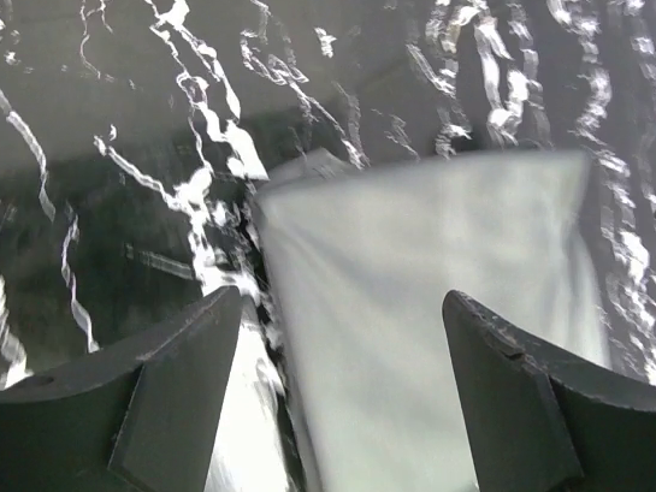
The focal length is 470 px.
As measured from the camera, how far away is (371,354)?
0.237 metres

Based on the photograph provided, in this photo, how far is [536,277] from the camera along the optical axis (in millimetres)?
299

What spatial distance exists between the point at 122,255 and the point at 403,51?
0.203 metres

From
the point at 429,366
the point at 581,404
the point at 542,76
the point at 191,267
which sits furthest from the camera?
the point at 542,76

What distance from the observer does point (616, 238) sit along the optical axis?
387 mm

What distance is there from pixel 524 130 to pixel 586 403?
313 mm

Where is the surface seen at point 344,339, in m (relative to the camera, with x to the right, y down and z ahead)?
(0.008, 0.046, 0.232)

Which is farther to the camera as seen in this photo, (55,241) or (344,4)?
(344,4)

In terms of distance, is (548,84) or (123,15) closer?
(123,15)

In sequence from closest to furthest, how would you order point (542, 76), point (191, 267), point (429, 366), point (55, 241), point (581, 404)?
point (581, 404) < point (55, 241) < point (191, 267) < point (429, 366) < point (542, 76)

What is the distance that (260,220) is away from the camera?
22.7 centimetres

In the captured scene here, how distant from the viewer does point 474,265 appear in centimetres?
27.5

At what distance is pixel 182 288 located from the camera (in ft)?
0.735

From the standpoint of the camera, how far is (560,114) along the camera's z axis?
14.10 inches

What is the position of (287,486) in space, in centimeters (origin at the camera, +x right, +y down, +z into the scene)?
(-2.1, 12.5, 24.4)

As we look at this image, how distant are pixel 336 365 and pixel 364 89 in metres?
0.158

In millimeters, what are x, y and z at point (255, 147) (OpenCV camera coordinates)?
(-37, -51, 243)

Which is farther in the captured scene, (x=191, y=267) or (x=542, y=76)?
(x=542, y=76)

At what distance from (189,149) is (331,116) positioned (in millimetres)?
82

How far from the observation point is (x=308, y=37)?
25.9 centimetres

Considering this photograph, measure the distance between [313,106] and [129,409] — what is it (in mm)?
212

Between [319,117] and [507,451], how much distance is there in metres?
0.205

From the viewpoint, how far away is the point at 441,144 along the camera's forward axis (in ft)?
0.986
